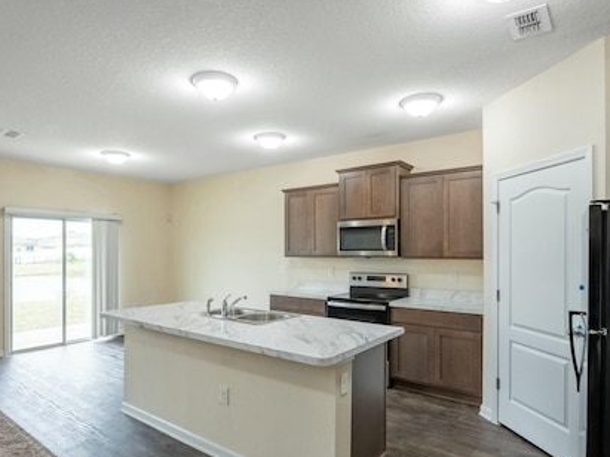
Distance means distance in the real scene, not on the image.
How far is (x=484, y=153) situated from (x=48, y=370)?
17.1 feet

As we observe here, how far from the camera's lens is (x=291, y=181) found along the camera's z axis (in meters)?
5.71

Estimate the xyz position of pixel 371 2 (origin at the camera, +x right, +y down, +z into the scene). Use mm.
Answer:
(335, -1145, 2080)

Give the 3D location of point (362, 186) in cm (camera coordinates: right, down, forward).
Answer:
(66, -48, 461)

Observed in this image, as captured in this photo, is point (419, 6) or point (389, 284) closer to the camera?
point (419, 6)

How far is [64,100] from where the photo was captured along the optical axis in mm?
3240

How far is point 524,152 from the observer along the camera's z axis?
3.10 m

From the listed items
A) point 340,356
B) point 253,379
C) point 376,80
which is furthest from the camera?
point 376,80

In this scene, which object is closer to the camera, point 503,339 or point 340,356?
point 340,356

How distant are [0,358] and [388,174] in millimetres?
5397

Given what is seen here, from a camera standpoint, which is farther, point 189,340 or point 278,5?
point 189,340

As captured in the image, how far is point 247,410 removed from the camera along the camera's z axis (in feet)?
8.07

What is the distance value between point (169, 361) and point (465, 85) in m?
3.11

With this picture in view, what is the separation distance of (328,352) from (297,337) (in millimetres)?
366

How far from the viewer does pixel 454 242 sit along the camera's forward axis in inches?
159

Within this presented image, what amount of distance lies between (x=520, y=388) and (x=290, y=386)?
6.22 ft

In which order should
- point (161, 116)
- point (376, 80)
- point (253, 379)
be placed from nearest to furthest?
point (253, 379)
point (376, 80)
point (161, 116)

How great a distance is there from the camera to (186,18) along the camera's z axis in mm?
2180

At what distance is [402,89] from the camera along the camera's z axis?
3184mm

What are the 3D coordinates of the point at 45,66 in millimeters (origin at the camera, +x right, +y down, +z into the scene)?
(-1776, -1102, 2661)

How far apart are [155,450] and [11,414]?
5.10 ft

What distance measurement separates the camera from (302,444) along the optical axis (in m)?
2.20

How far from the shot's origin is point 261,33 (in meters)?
2.34
